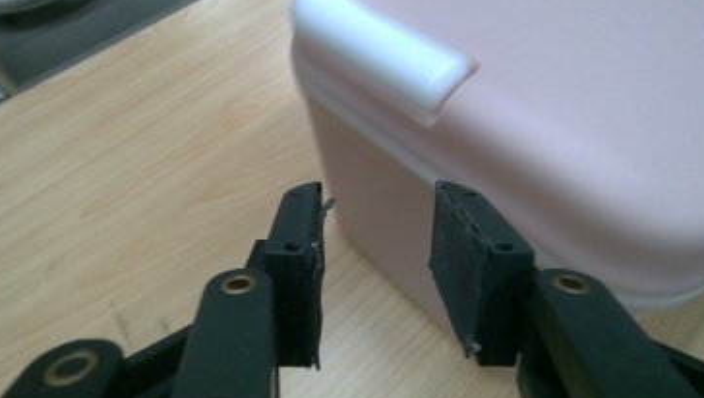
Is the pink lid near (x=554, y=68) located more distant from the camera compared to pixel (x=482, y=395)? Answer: No.
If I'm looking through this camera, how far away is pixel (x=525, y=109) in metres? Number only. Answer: 0.133
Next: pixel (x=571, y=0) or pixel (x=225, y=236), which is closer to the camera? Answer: pixel (x=571, y=0)
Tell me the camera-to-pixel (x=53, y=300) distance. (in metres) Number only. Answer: 0.257
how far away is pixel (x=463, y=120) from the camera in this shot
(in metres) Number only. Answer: 0.138
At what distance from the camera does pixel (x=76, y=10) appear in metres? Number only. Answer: 1.542
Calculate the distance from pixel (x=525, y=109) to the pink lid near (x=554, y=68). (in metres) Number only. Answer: 0.023
